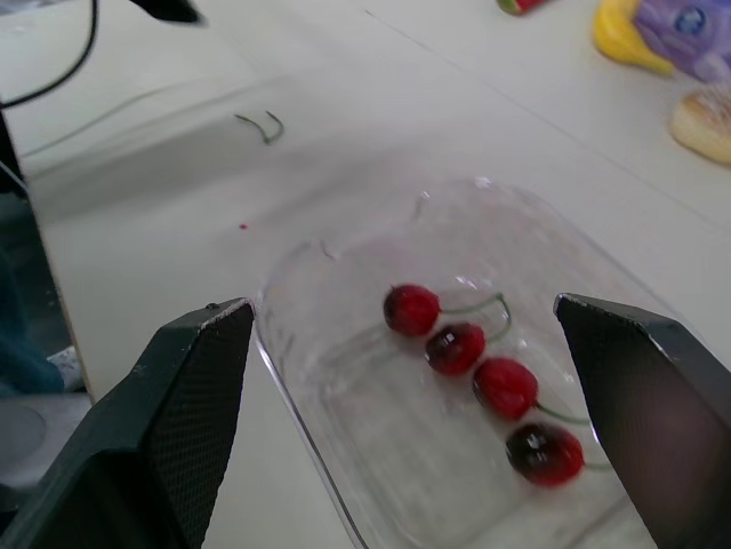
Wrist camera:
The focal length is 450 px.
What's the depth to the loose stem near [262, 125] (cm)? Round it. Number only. 39
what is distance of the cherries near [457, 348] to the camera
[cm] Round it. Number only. 22
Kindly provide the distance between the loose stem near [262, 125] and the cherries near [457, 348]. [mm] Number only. 273
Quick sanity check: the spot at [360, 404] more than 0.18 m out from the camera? Yes
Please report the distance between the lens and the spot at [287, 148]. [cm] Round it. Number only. 37
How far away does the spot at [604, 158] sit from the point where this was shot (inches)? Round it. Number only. 14
